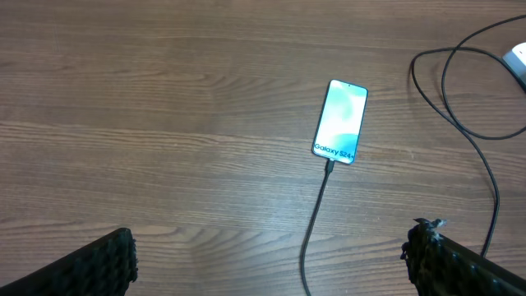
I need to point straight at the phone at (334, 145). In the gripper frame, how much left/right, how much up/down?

Right 126 mm and down 131 mm

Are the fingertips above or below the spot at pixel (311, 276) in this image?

Above

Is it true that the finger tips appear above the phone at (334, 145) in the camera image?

No

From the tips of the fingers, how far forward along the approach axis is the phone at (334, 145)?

358 mm

